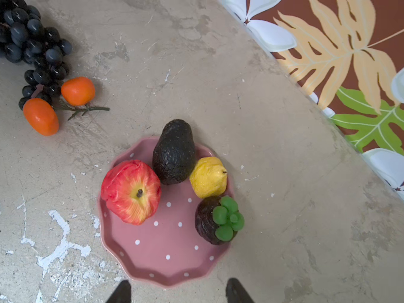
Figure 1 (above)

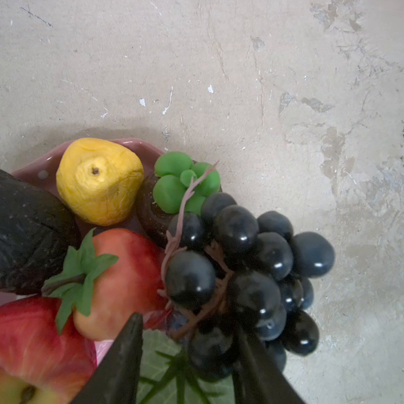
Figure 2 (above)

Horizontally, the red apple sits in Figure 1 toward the left.
